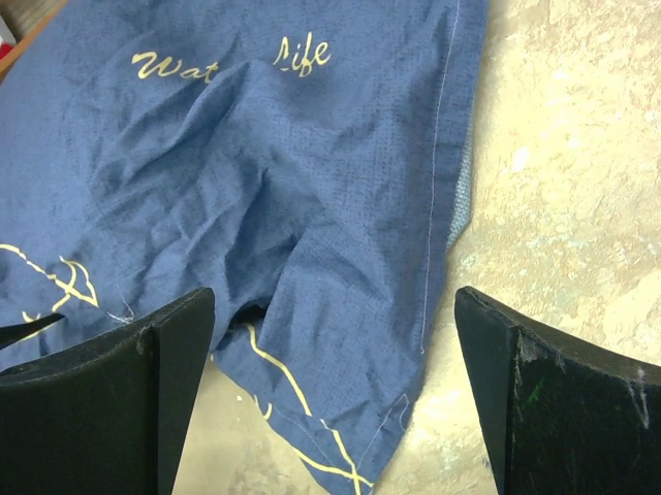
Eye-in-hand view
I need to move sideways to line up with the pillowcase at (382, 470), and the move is 0.035 m right.
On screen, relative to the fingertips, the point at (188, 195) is higher.
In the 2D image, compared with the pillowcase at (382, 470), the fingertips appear higher.
